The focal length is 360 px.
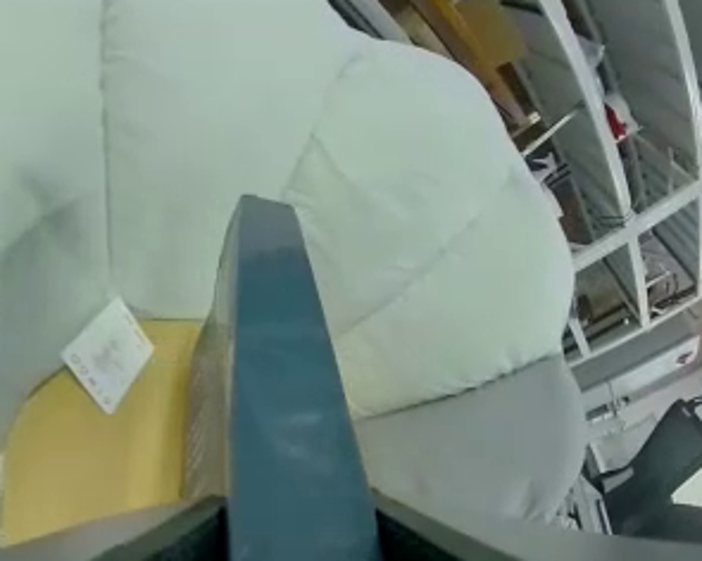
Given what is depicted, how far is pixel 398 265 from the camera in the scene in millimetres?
386

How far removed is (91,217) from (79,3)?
14.9 cm

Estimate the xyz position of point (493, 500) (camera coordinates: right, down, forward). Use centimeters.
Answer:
(17.9, 25.6, 38.1)

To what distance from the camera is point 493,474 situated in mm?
392

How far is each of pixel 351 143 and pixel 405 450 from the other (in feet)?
1.148

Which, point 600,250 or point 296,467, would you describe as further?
point 600,250

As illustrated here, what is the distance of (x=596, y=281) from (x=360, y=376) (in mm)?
2823

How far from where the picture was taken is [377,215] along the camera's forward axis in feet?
1.178

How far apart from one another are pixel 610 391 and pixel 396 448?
10.233 ft

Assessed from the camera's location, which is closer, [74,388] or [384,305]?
[74,388]

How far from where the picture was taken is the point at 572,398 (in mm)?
427

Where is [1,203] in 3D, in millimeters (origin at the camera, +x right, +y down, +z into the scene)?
(-186, -47, 138)

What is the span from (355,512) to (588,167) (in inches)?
78.26

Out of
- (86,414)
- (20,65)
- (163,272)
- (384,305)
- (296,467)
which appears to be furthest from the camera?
(384,305)

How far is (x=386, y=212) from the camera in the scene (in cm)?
36.1

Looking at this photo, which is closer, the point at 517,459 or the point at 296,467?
the point at 296,467

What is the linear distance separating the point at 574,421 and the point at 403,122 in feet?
1.337

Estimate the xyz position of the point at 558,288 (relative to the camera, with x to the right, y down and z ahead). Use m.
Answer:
(0.263, 0.008, 0.440)

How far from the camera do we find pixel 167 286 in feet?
0.994

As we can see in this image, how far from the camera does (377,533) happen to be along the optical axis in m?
0.083

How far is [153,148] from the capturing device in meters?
0.234

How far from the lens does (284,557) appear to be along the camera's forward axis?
71 millimetres

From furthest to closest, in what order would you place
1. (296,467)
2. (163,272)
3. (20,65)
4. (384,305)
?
(384,305) → (163,272) → (20,65) → (296,467)
